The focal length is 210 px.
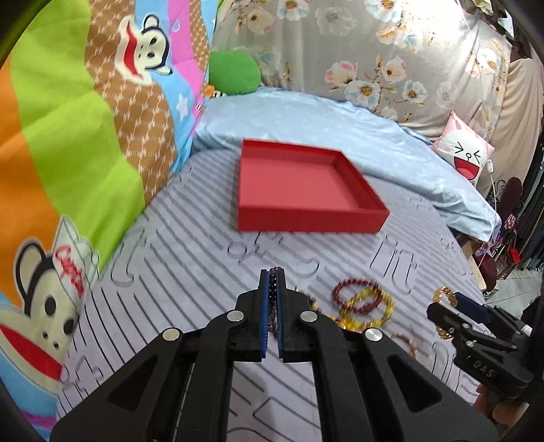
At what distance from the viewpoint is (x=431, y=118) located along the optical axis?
93.4cm

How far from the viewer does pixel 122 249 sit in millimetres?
237

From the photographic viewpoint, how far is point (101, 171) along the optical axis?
22.5cm

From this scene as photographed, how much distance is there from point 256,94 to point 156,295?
1.027 meters

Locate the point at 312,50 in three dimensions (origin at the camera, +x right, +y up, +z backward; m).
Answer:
(0.225, 0.931, -0.843)

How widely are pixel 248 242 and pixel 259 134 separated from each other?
12.63 inches

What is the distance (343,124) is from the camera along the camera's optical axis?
0.754 metres

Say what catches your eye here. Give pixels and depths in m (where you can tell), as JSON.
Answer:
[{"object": "cartoon quilt", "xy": [68, 153]}, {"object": "dark purple bead string", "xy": [272, 299]}, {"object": "shallow red tray", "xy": [306, 221], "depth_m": 0.297}]

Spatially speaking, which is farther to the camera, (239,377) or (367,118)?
(367,118)

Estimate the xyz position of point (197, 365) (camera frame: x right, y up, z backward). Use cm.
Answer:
(-2.1, -4.0, -4.6)

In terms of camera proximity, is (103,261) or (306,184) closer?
(103,261)

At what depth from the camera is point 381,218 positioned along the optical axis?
1.020ft

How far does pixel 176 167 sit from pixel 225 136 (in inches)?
5.85

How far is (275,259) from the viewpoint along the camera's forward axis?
27.2 cm

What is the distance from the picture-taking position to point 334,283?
255mm

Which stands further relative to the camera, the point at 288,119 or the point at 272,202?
the point at 288,119

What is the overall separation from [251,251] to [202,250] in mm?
65

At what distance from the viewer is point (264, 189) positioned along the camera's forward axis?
1.265 ft
